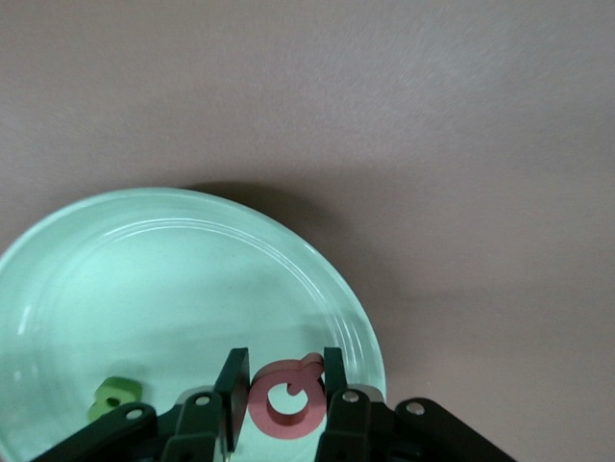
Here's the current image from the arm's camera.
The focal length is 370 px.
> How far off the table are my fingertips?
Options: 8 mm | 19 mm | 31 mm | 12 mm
31 mm
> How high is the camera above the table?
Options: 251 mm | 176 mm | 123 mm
176 mm
